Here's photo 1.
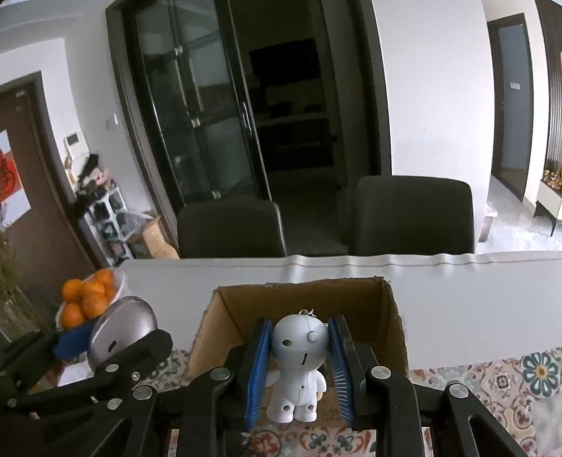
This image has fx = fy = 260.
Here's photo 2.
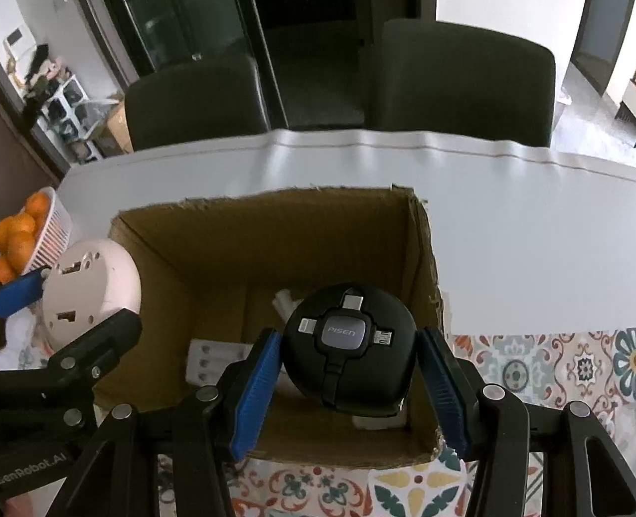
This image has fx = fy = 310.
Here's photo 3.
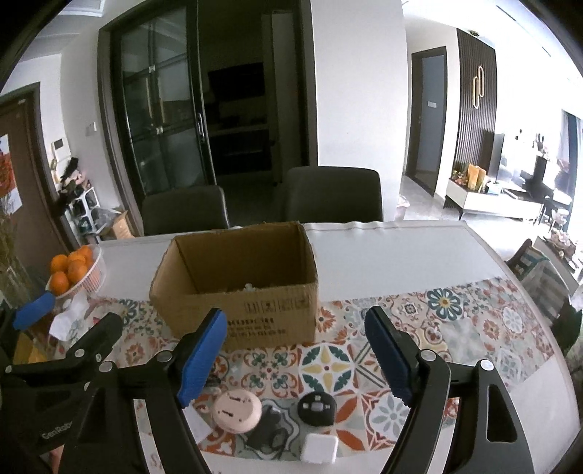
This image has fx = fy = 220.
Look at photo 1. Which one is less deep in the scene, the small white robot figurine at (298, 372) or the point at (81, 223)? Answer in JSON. {"value": "small white robot figurine at (298, 372)"}
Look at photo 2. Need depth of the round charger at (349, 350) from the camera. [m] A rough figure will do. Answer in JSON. {"value_m": 0.1}
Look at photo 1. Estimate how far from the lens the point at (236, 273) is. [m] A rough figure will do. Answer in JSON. {"value_m": 0.6}
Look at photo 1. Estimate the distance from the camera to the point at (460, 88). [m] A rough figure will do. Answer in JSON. {"value_m": 0.9}
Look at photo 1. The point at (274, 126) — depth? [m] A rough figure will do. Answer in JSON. {"value_m": 2.9}
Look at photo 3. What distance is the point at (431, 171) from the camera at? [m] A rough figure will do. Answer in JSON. {"value_m": 2.9}
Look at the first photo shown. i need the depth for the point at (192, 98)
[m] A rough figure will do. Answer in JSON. {"value_m": 1.4}
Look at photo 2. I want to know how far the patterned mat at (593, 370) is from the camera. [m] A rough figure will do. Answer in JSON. {"value_m": 0.2}
